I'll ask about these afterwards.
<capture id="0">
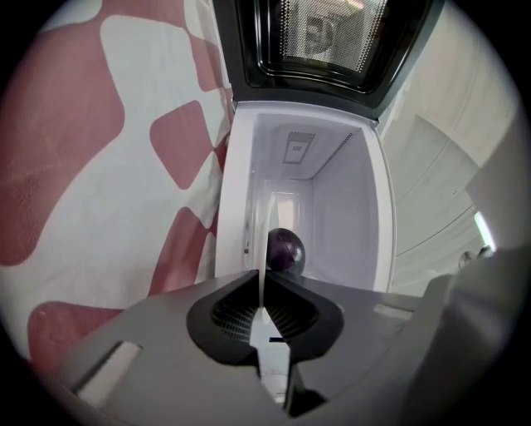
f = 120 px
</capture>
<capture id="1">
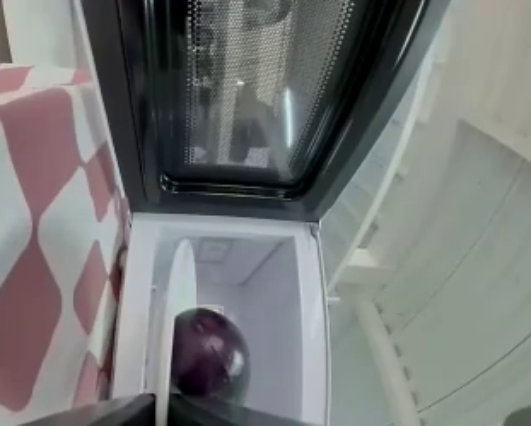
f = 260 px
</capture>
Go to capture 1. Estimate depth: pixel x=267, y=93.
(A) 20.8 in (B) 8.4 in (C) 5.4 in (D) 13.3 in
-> (B) 8.4 in
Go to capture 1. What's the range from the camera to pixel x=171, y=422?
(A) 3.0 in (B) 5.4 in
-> (A) 3.0 in
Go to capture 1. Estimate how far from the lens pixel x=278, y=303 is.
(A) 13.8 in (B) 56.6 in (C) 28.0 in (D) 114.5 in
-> (A) 13.8 in
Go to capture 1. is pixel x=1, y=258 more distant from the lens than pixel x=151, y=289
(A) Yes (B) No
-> (B) No
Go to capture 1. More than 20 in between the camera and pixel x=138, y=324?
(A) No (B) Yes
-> (A) No
